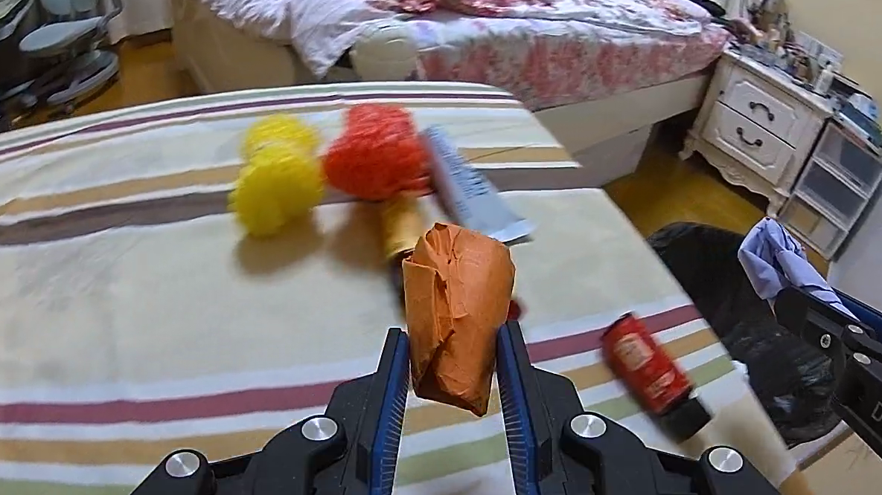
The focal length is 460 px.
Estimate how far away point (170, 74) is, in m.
1.859
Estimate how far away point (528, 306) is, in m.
0.240
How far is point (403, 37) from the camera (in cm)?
58.5
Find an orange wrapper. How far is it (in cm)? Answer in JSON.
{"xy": [460, 274], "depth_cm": 12.5}
